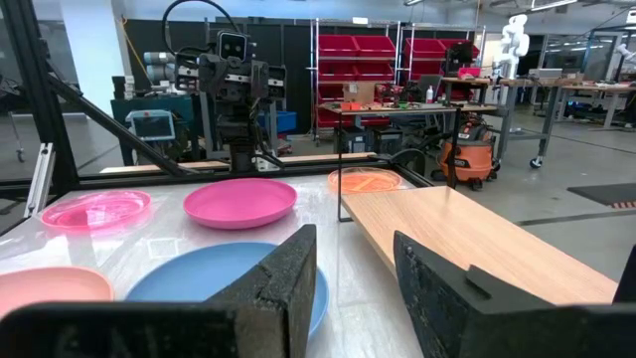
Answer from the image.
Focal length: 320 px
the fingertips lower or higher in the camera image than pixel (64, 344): higher
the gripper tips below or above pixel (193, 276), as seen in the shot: above
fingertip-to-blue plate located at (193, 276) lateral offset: left: 15.0cm
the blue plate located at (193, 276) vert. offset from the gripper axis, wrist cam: down: 16.6cm
